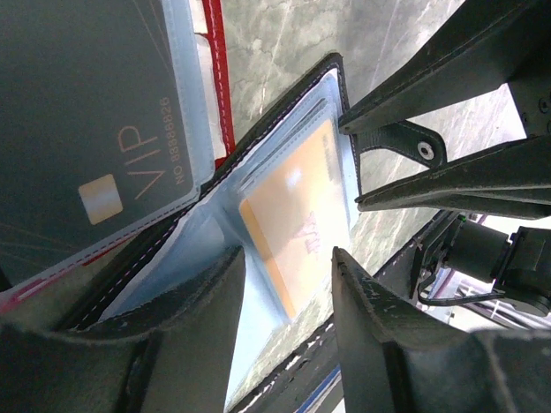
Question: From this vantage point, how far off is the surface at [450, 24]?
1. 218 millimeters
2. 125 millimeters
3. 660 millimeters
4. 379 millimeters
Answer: 2

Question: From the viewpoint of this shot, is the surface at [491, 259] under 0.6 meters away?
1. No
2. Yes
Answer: 2

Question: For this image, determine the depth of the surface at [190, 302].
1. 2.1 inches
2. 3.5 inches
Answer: 2

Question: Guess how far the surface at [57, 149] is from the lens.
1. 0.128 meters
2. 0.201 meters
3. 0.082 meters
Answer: 3

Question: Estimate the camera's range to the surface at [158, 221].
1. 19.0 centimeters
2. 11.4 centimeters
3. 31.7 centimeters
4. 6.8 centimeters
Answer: 2

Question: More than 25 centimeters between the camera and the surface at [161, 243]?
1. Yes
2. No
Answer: 2

